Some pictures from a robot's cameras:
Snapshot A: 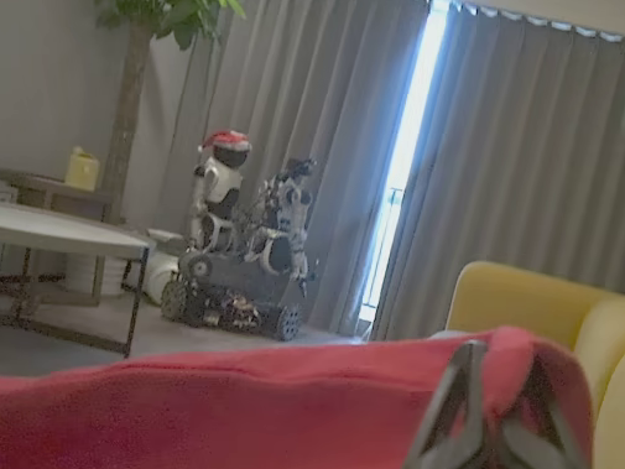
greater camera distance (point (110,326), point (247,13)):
point (247,13)
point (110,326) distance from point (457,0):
2.52 m
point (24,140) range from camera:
3.20 m
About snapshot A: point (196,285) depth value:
3.38 m
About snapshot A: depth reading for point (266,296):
3.45 m
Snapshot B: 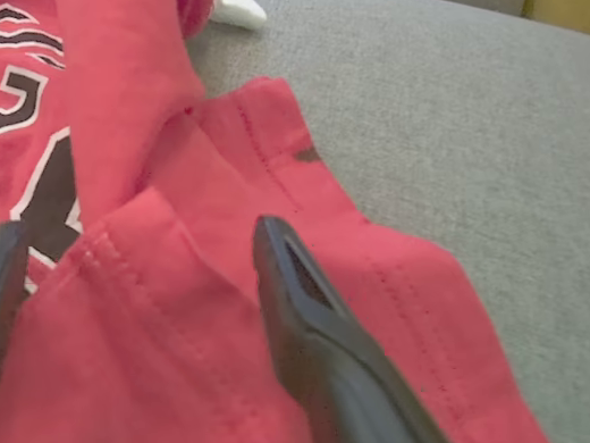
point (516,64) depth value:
0.27 m
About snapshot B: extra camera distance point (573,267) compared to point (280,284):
0.10 m
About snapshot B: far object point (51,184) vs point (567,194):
point (567,194)
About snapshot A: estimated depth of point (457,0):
3.62 m
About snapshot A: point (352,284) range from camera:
3.78 m
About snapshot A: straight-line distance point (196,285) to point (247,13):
1.79 m
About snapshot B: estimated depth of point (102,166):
0.11 m
